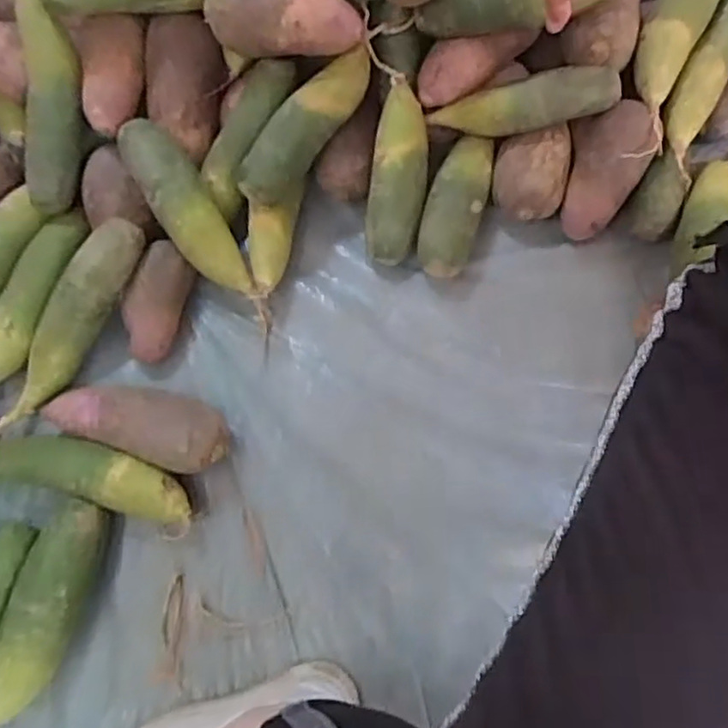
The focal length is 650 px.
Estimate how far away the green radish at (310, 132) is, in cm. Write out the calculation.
Edges: (365, 45), (247, 198)
Actual size ≈ 19.2 cm
Apparent size = √((365 − 247)² + (198 − 45)²) = 193 px
Depth = focal length × actual size ÷ apparent size = 650 × 19.2 ÷ 193 = 64.7 cm
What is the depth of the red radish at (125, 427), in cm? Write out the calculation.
Edges: (59, 395), (223, 456)
Actual size ≈ 16.7 cm
Apparent size = √((223 − 59)² + (456 − 395)²) = 175 px
Depth = focal length × actual size ÷ apparent size = 650 × 16.7 ÷ 175 = 62.0 cm
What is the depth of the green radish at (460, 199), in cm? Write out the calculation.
Edges: (477, 136), (432, 277)
Actual size ≈ 15.8 cm
Apparent size = √((477 − 432)² + (277 − 136)²) = 148 px
Depth = focal length × actual size ÷ apparent size = 650 × 15.8 ÷ 148 = 69.4 cm
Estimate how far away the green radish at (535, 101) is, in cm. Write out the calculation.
Edges: (428, 124), (617, 73)
Actual size ≈ 20.5 cm
Apparent size = √((617 − 428)² + (124 − 73)²) = 196 px
Depth = focal length × actual size ÷ apparent size = 650 × 20.5 ÷ 196 = 68.0 cm
